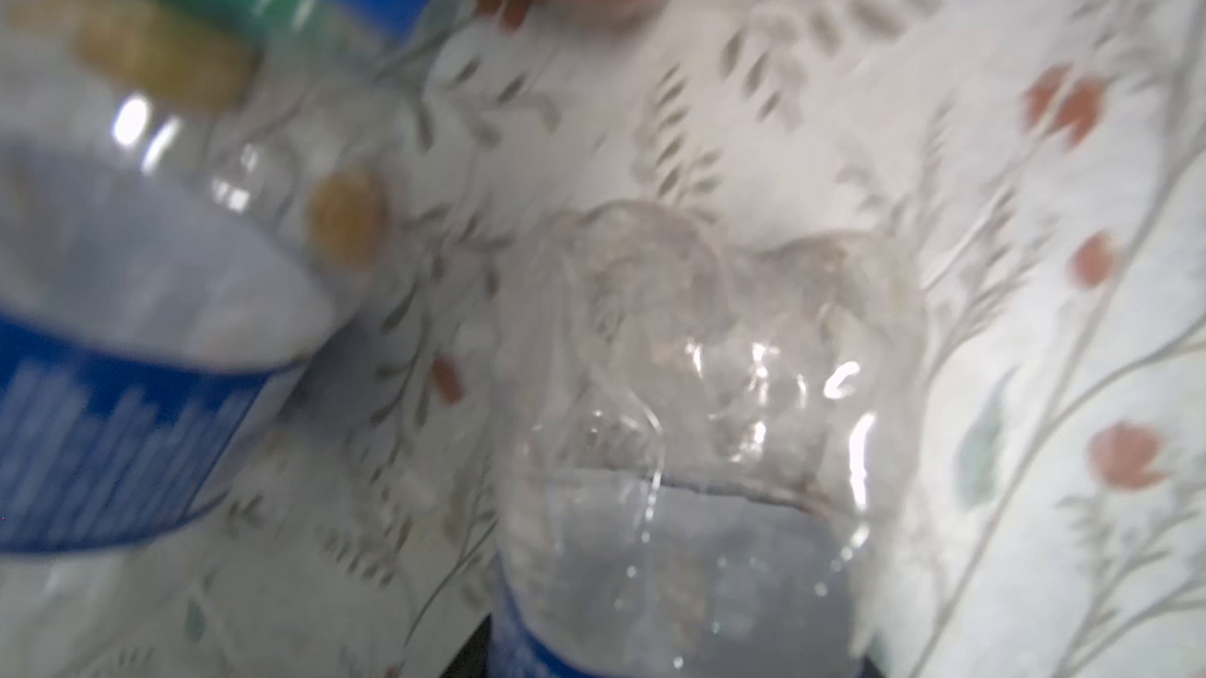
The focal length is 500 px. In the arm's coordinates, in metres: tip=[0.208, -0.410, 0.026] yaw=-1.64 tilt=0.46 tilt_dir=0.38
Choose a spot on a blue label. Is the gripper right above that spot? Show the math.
Blue label: pixel (94, 445)
Spot straight below the gripper: (668, 602)
Offset right in the image ≈ -0.078 m
Offset up in the image ≈ 0.040 m
Image right, in the arm's axes = (cos(yaw), sin(yaw)) = (cos(-1.64), sin(-1.64)) = (-0.069, -0.998)
Image up, in the arm's axes = (-sin(yaw), cos(yaw)) = (0.998, -0.069)
Move = offset right × image right + offset up × image up = -0.078 × (-0.069, -0.998) + 0.040 × (0.998, -0.069) = (0.045, 0.075) m
Target = tip + move = (0.208, -0.410) + (0.045, 0.075) = (0.253, -0.335) m
Distance to move = √(0.045² + 0.075²) = 0.087 m
Lined up (within 0.02 m)? 0.087 ≥ 0.02, so no
